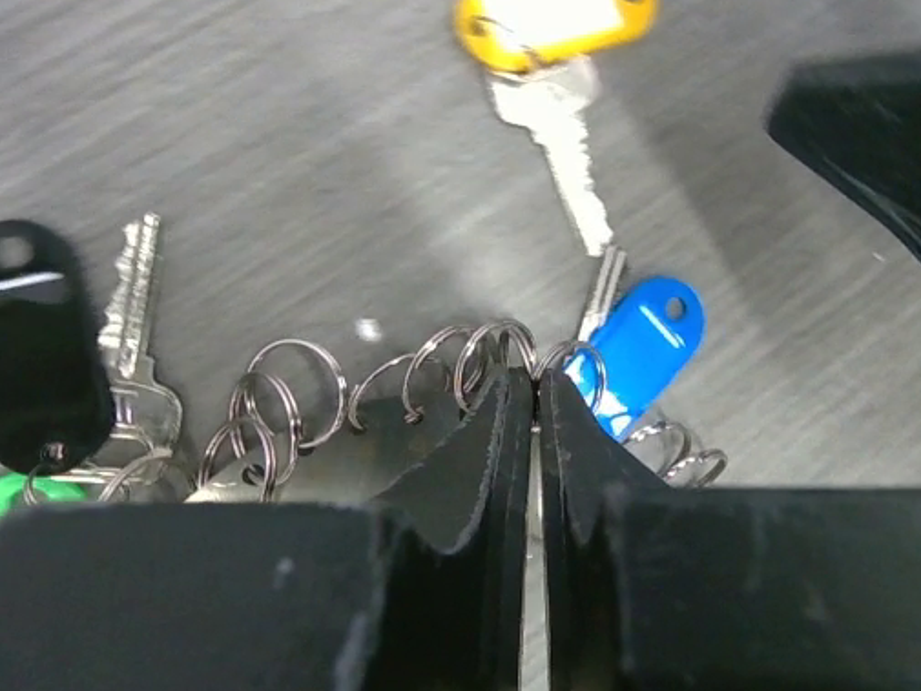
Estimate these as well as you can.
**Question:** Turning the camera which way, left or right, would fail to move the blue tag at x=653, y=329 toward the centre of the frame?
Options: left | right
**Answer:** left

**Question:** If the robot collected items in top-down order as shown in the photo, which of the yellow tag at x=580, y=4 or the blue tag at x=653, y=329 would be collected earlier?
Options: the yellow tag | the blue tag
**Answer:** the yellow tag

